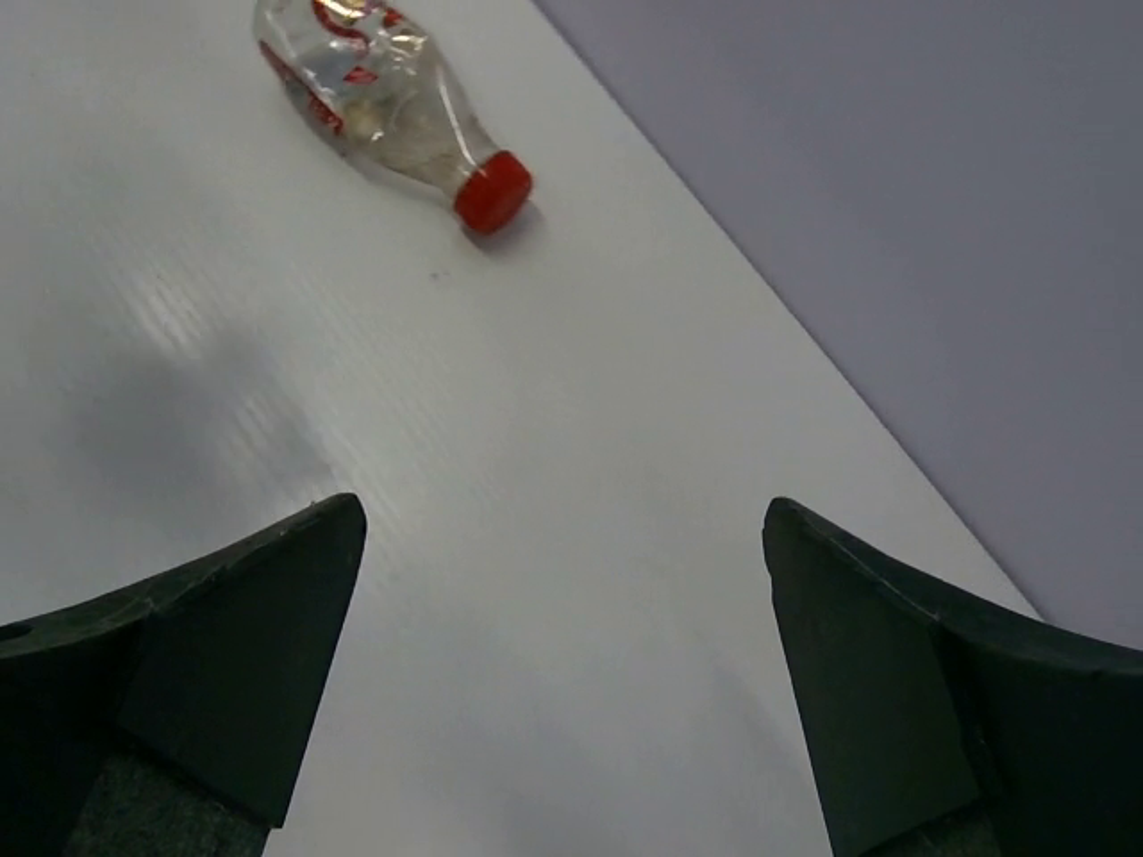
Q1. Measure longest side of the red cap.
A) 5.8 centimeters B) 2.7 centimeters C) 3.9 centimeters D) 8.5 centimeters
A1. C)

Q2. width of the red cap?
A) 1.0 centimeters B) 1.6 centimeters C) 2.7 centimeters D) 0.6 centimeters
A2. C)

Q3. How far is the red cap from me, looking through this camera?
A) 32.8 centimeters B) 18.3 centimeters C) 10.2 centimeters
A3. A)

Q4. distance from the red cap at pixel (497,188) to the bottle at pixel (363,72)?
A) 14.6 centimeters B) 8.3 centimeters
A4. B)

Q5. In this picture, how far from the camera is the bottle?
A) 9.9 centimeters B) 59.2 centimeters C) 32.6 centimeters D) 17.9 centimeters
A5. C)

